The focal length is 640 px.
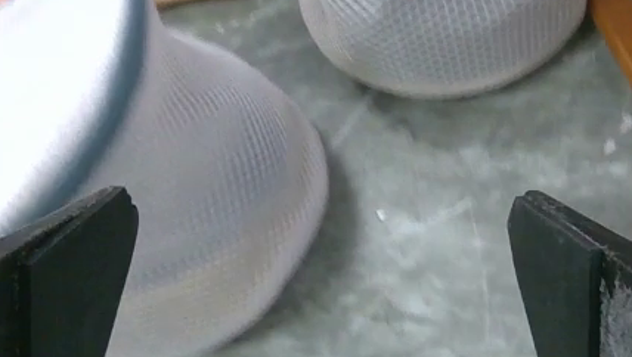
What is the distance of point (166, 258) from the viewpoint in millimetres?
263

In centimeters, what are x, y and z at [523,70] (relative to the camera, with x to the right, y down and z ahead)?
(10.5, -5.5, 31.5)

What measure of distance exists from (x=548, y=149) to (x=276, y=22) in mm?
191

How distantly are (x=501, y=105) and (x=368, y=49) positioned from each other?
8.3cm

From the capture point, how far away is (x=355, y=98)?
1.210 ft

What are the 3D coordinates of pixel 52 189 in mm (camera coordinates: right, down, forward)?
(-85, 3, 212)

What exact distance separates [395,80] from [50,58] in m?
0.158

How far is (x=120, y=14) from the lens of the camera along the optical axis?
237 mm

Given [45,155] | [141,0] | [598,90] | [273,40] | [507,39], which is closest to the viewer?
[45,155]

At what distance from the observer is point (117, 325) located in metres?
0.274

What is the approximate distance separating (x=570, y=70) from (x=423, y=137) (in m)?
0.086

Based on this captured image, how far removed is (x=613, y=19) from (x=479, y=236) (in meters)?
0.129

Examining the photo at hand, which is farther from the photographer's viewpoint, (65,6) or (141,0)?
(65,6)

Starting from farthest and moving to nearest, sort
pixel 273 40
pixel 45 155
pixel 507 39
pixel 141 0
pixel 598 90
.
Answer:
1. pixel 273 40
2. pixel 598 90
3. pixel 507 39
4. pixel 141 0
5. pixel 45 155

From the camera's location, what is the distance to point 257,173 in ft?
0.920

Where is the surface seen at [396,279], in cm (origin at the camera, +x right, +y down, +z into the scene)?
(4.0, 4.9, 31.9)

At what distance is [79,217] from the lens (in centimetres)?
12.4

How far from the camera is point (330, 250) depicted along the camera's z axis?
33.7 centimetres

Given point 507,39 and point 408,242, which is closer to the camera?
point 507,39

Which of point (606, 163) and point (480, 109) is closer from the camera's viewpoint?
point (606, 163)

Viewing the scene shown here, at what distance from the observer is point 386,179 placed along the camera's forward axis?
342mm

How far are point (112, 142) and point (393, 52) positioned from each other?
0.142m

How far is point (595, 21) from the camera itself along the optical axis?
0.319 m
